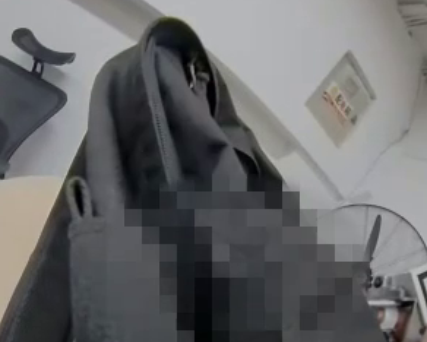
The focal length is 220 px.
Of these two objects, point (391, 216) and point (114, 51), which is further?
point (114, 51)

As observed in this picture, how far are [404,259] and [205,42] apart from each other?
148.7 cm

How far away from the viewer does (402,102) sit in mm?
1617

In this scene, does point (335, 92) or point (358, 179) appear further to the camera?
point (358, 179)

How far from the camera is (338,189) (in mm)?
1578

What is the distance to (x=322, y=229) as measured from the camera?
1.102 meters

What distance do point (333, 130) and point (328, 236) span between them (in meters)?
0.771

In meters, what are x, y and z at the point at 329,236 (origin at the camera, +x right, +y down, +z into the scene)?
(0.633, 0.327, 1.066)

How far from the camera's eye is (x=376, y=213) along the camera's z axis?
96.6 cm

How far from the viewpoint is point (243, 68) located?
1.206 metres

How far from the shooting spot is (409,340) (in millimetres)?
144

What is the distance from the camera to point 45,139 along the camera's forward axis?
1110 millimetres

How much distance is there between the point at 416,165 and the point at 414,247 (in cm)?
91.0

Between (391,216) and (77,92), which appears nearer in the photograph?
(391,216)

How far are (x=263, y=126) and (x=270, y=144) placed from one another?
123 mm

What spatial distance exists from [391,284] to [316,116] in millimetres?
1359

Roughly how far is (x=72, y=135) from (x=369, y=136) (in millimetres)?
2042

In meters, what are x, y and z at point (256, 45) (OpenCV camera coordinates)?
(0.227, -0.702, 1.203)

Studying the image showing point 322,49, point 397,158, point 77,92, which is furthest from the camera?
point 397,158

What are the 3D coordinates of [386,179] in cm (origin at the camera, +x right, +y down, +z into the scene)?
(135.5, -1.1, 148.8)

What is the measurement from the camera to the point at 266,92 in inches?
49.91

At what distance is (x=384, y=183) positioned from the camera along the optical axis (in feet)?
4.859

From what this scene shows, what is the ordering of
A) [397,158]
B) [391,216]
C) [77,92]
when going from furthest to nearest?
[397,158] → [77,92] → [391,216]
